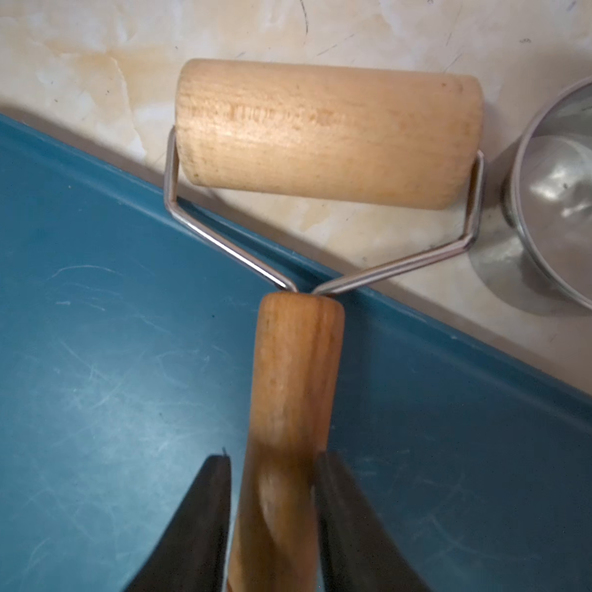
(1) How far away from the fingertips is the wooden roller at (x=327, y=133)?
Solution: 10.0 centimetres.
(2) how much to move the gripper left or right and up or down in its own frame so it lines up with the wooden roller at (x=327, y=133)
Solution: 1.8 centimetres to the right, 8.3 centimetres up.
